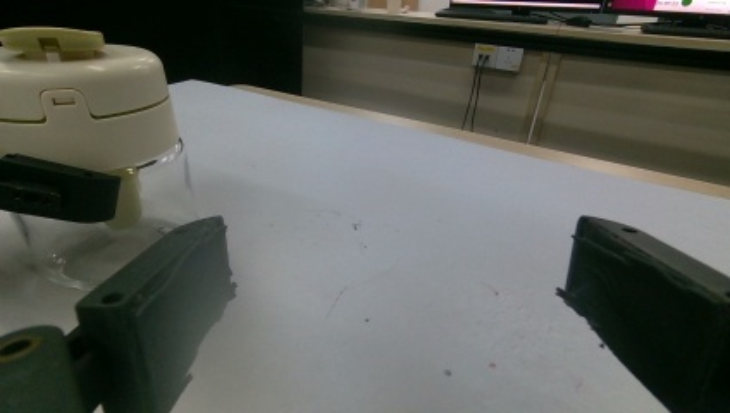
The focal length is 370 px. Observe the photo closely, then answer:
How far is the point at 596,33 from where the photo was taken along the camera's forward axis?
1.180 m

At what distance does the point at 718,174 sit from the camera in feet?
3.951

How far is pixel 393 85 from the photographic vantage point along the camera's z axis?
1.588 meters

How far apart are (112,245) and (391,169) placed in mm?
235

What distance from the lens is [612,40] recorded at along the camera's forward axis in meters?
1.166

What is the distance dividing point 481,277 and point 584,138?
4.483ft

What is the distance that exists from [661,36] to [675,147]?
35.9 cm

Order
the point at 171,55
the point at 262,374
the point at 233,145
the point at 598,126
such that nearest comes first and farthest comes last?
the point at 262,374 < the point at 233,145 < the point at 171,55 < the point at 598,126

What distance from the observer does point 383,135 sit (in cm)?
44.0

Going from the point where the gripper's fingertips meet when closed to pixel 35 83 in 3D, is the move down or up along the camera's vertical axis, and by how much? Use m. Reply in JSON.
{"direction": "up", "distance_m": 0.057}

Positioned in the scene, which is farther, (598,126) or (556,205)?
(598,126)

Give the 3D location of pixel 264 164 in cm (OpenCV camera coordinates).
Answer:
(-9.3, -4.1, 35.2)

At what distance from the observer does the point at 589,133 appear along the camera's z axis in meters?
1.330

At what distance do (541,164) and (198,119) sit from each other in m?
0.398

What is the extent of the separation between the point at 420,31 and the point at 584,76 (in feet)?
1.983

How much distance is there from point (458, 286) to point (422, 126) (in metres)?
0.367

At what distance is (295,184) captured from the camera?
1.052ft

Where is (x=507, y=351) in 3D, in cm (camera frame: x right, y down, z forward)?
(7.0, 7.0, 18.0)

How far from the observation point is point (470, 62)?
140.3 cm

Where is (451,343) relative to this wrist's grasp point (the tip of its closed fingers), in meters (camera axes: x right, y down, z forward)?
(0.035, 0.059, 0.071)

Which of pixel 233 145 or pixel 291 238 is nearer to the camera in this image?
pixel 291 238

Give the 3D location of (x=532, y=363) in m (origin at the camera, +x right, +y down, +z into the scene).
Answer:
(0.080, 0.074, 0.174)

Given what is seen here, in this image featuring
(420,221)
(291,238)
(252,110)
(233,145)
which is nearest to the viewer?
(291,238)

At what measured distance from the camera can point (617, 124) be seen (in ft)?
4.200

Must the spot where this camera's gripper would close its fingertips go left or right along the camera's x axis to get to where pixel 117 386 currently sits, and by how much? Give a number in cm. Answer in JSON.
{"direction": "left", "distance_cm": 5.0}

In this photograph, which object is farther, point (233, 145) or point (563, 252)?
point (233, 145)

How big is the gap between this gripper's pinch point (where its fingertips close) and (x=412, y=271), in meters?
0.122
